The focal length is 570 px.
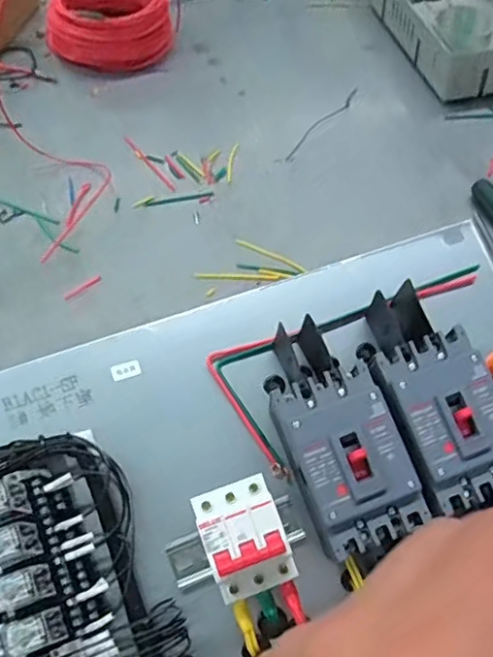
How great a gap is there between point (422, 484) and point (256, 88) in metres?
0.66

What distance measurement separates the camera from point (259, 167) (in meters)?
0.75

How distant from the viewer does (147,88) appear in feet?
2.83

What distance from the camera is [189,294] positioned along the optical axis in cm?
62.0

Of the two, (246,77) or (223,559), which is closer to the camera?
(223,559)

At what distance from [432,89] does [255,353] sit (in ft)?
1.76

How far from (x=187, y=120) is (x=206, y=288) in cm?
30.1

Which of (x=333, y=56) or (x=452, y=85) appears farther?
(x=333, y=56)

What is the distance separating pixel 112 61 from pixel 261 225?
0.39 metres

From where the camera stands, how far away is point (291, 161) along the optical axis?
2.467ft

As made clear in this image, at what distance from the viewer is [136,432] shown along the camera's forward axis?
0.47 m

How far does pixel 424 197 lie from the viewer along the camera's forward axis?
27.24 inches

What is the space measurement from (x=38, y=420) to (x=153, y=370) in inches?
3.80

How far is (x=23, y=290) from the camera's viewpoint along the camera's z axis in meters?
0.65

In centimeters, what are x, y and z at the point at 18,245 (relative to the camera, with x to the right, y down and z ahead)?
(-25.3, -8.9, 69.3)

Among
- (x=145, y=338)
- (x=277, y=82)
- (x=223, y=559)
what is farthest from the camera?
(x=277, y=82)

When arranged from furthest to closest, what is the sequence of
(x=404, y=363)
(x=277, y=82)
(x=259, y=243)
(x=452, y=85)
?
(x=277, y=82) → (x=452, y=85) → (x=259, y=243) → (x=404, y=363)

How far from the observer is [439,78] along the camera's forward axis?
2.582ft

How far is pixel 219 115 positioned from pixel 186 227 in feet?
0.72

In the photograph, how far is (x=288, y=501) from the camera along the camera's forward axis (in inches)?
17.34

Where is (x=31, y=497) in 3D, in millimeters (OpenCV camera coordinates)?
(-153, 122, 411)

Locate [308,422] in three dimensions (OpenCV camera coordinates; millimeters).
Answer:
(44, 67, 397)

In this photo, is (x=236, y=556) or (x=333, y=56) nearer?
(x=236, y=556)
